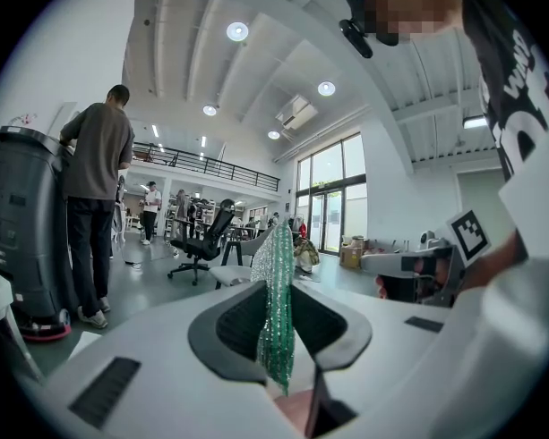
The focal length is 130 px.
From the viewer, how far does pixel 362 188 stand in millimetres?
3601

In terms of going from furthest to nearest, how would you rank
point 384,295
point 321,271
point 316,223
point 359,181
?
1. point 316,223
2. point 359,181
3. point 321,271
4. point 384,295

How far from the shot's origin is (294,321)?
0.089 meters

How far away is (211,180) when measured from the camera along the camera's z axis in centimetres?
461.8

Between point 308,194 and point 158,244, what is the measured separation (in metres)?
5.180

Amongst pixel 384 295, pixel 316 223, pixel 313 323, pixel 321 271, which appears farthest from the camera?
pixel 316 223

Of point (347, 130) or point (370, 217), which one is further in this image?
point (347, 130)

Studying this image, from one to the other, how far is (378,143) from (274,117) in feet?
12.640

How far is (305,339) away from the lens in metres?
0.075

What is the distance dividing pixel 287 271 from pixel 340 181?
190.32 inches

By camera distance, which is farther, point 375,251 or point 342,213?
point 342,213

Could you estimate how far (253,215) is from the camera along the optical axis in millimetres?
6609

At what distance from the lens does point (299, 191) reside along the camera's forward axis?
221.32 inches

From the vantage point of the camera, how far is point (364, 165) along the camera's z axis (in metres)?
3.505

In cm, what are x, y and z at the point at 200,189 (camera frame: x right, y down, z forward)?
(-286.7, -112.8, 475.7)

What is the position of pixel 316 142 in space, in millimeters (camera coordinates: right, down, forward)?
(1606, -2946, 4583)

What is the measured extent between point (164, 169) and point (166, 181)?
410mm

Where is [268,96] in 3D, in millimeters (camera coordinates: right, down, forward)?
(-231, -4266, 3642)

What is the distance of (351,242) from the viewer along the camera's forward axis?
10.422ft

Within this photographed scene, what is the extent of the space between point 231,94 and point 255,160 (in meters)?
2.866

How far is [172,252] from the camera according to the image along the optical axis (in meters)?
2.322

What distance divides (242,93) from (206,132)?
201.7cm

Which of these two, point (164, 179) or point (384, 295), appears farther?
point (164, 179)
